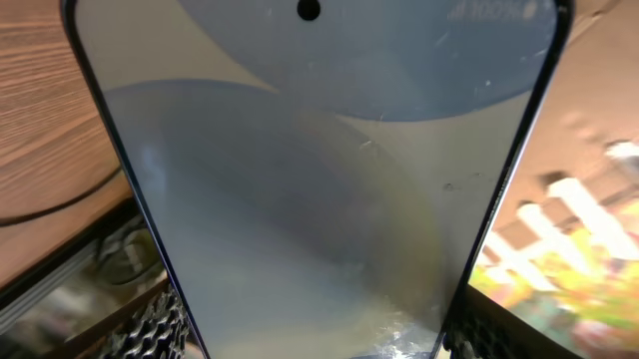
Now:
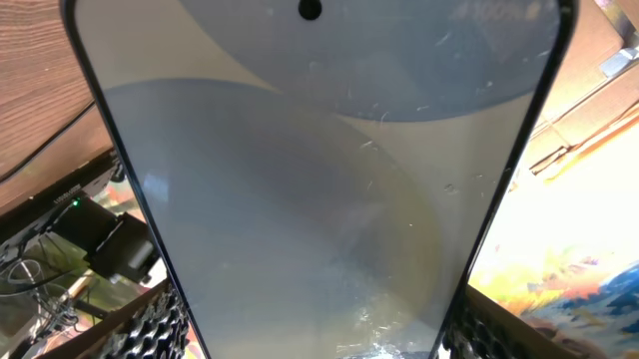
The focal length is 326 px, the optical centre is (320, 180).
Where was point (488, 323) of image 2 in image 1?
on the gripper
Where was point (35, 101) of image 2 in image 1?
hidden
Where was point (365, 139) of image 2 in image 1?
moved
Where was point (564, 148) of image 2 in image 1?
out of view
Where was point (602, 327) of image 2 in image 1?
out of view
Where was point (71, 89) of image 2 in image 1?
hidden
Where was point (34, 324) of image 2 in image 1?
hidden
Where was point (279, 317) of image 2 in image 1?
out of view
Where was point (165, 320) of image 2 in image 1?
on the gripper
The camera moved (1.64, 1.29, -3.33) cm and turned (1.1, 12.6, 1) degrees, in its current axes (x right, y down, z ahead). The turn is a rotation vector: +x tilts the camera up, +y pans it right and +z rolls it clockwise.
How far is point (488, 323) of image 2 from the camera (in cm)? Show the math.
In image 1: it moves with the camera, so can't triangulate
Estimated depth ≈ 7.2 cm
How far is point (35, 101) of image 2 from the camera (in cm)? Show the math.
In image 1: hidden, so can't triangulate
Estimated depth ≈ 29.4 cm
